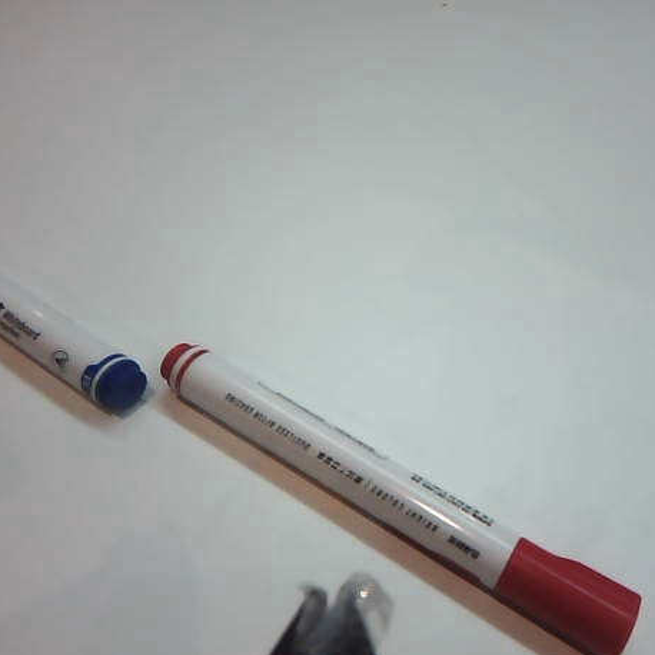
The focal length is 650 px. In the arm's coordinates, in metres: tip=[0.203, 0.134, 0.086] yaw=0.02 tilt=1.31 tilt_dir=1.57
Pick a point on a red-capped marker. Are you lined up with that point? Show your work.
Red-capped marker: pixel (401, 494)
Going straight down, the gripper lands: below the image
Gap right in the image ≈ 0.014 m
Gap up in the image ≈ 0.049 m
Image right, in the arm's axes = (cos(yaw), sin(yaw)) = (cos(0.02), sin(0.02)) = (1.000, 0.020)
Image up, in the arm's axes = (-sin(yaw), cos(yaw)) = (-0.020, 1.000)
Move = gap right × image right + gap up × image up = 0.014 × (1.000, 0.020) + 0.049 × (-0.020, 1.000) = (0.013, 0.049) m
Goal = tip + move = (0.203, 0.134) + (0.013, 0.049) = (0.216, 0.183) m
Length of the move = √(0.013² + 0.049²) = 0.051 m
Lined up (within 0.02 m)? 0.051 ≥ 0.02, so no
